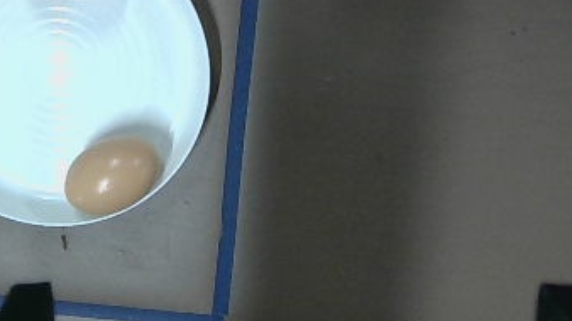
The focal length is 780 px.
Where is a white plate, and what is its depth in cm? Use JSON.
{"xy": [75, 73], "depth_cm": 46.5}
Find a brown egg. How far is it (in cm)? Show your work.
Position in the image: (115, 171)
Edge pixels: (68, 197), (155, 154)
Apparent size = sqrt((155 - 68)^2 + (197 - 154)^2) = 97 px
Actual size: about 5.4 cm
Depth = focal length * actual size / apparent size = 780 * 5.4 / 97 = 43.4 cm
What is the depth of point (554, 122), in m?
0.46
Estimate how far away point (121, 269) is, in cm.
48.9
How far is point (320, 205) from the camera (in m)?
0.47
